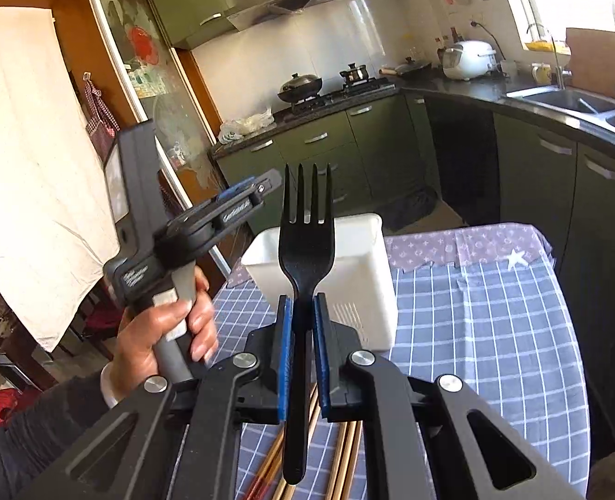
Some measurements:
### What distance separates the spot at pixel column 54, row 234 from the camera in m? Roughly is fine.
approx. 0.74 meters

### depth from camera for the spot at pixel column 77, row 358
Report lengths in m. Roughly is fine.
approx. 1.71 meters

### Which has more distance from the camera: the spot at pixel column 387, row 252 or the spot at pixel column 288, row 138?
the spot at pixel column 288, row 138

